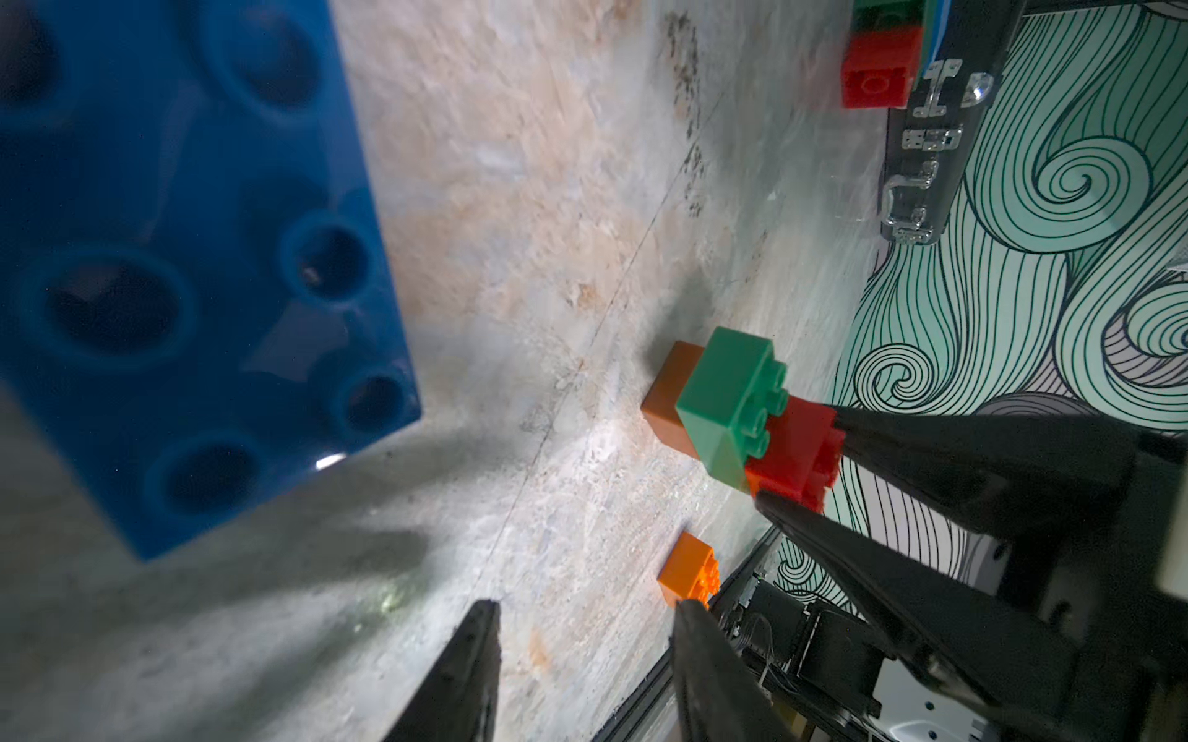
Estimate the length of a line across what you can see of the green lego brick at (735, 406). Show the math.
Physical size: about 2.7 cm
Edge pixels: (685, 384), (766, 420)
Size in the image = sqrt((766 - 685)^2 + (420 - 384)^2) = 89 px
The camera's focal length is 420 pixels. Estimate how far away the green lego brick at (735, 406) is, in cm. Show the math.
Distance from the camera = focal length * physical size / size in the image = 420 * 2.7 / 89 = 12.7 cm
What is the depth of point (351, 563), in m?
0.080
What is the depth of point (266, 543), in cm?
6.7
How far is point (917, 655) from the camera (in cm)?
11.8
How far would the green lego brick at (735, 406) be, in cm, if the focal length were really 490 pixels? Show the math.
Distance from the camera = focal length * physical size / size in the image = 490 * 2.7 / 89 = 14.9 cm
